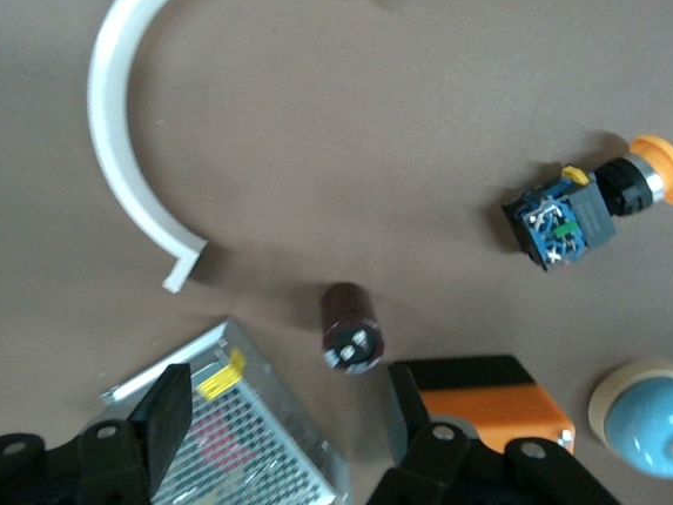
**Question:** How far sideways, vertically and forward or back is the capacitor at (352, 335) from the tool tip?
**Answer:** Right 0.027 m, up 0.010 m, forward 0.044 m

